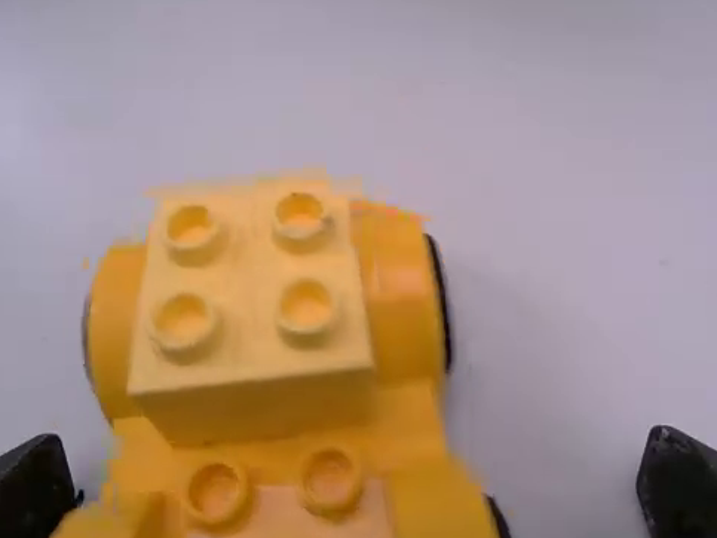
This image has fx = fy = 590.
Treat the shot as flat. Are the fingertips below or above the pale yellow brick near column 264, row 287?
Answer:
below
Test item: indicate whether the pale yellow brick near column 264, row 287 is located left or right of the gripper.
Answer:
left
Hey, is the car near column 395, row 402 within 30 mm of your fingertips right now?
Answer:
yes
